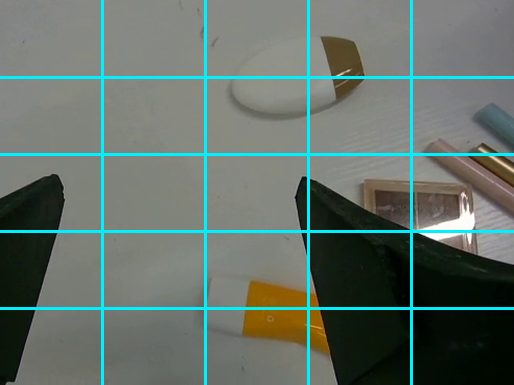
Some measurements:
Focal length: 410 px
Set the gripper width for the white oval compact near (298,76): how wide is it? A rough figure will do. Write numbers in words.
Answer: six centimetres
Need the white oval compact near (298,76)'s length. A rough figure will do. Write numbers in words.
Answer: ten centimetres
